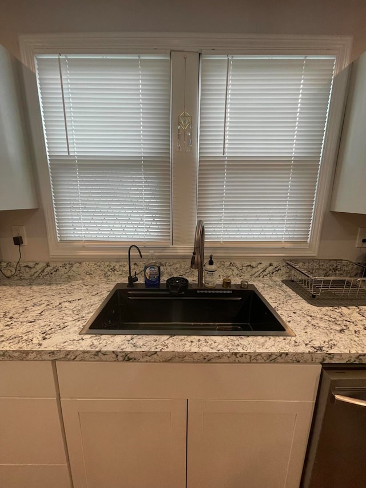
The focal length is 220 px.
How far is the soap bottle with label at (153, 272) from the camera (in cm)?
130.0
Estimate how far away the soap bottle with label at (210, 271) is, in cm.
129.8
